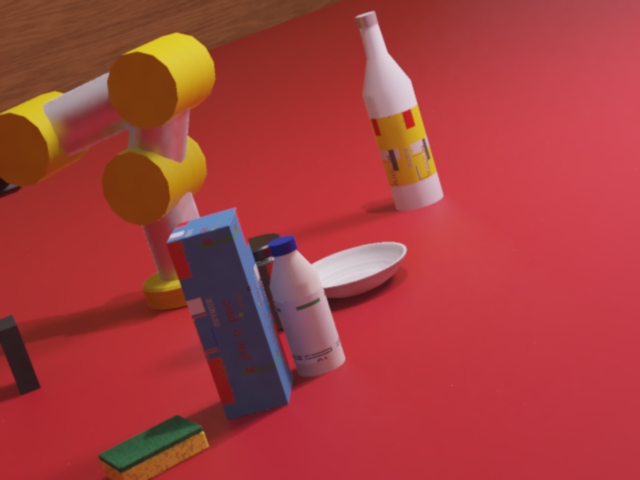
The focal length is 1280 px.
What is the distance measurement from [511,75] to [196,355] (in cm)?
141.5

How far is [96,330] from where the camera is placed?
184.8 centimetres

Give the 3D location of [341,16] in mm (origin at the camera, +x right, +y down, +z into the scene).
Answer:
(87, -907, 5206)

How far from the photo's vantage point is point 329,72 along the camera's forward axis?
371.7cm

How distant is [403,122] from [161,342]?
0.511 m

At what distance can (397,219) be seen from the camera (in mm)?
1934

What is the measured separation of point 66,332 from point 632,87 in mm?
1111

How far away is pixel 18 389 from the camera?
65.22 inches

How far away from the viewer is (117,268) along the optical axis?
7.141 feet

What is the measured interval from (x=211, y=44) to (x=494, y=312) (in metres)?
4.284

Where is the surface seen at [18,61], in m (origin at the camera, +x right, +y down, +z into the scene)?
(-1.199, -0.710, 5.102)

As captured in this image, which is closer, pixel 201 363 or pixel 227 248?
pixel 227 248

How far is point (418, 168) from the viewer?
6.378ft

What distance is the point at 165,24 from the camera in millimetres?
5436

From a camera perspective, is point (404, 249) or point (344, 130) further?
point (344, 130)

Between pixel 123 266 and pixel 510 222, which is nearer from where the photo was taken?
pixel 510 222

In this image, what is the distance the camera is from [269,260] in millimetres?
1567

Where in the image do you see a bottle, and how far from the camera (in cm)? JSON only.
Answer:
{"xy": [397, 124], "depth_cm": 192.4}
